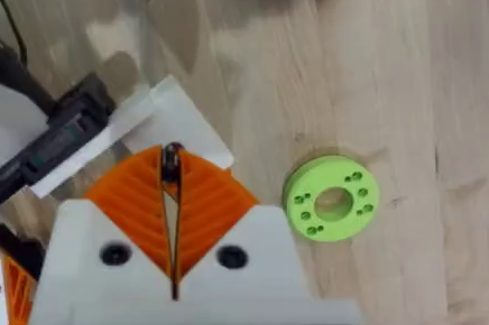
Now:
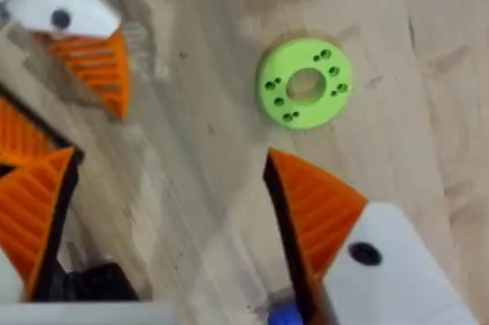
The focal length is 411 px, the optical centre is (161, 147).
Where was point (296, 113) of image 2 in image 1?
[321, 227]
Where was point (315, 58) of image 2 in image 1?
[346, 179]
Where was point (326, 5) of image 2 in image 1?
[361, 127]
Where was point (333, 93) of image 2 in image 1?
[359, 212]
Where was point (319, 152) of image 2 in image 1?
[334, 262]
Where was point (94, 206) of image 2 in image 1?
hidden
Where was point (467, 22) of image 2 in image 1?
[487, 157]
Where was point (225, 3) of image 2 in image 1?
[263, 115]
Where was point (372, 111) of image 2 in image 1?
[391, 228]
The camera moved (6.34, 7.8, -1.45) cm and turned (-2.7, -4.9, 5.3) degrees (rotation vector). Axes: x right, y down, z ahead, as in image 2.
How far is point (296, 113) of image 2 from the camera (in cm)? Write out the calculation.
In image 1: (321, 227)
Lens distortion: small
With the camera's turn undone = (321, 227) rotated by (2.7, 4.9, -5.3) degrees = (368, 193)
Disparity in y = 193 - 113 = 80 px
Pixels from centre = 193 - 147 = 46 px
Depth = (focal length · move down - pixels from centre · move ahead) / disparity = (411 · 7.8 - 46 · (-1.45)) / 80 = (3205.8 - (-66.7)) / 80 = 3272.5 / 80 = 40.9 cm
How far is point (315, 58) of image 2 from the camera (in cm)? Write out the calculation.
In image 1: (346, 179)
Lens distortion: small
With the camera's turn undone = (346, 179) rotated by (2.7, 4.9, -5.3) degrees = (391, 141)
Disparity in y = 141 - 58 = 83 px
Pixels from centre = 141 - 147 = -6 px
Depth = (focal length · move down - pixels from centre · move ahead) / disparity = (411 · 7.8 - (-6) · (-1.45)) / 83 = (3205.8 - 8.7) / 83 = 3197.1 / 83 = 38.5 cm
